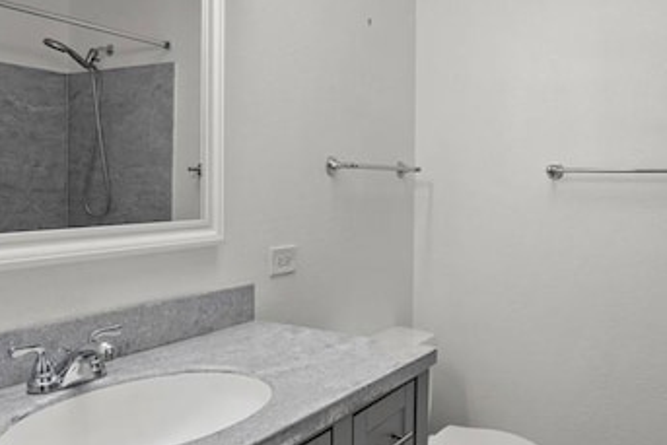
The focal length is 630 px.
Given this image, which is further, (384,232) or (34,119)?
(384,232)

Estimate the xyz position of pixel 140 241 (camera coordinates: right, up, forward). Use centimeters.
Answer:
(-44, -4, 147)

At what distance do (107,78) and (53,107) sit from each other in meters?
0.15

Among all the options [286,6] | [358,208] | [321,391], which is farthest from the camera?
[358,208]

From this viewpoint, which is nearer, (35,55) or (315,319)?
(35,55)

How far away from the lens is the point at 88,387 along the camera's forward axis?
1.22 meters

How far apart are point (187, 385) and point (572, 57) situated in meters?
1.80

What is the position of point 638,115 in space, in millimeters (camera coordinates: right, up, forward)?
(1086, 381, 2188)

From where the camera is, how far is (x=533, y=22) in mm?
2358

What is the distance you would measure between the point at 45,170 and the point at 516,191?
1723mm

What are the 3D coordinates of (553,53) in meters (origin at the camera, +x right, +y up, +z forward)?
(0.83, 0.64, 2.33)

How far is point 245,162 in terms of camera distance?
1788mm

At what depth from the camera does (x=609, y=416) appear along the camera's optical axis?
7.55 feet

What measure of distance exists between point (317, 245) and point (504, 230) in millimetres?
819

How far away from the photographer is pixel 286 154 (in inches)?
76.1

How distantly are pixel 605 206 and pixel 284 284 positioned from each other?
1.20 m

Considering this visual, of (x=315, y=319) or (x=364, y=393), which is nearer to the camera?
(x=364, y=393)

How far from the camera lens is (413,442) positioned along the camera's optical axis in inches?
58.5

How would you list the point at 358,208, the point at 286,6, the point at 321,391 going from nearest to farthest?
1. the point at 321,391
2. the point at 286,6
3. the point at 358,208

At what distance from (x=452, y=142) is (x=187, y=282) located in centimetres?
136

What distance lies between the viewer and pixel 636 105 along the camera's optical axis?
219cm

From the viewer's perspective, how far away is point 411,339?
93.6 inches

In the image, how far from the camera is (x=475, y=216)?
8.30 feet
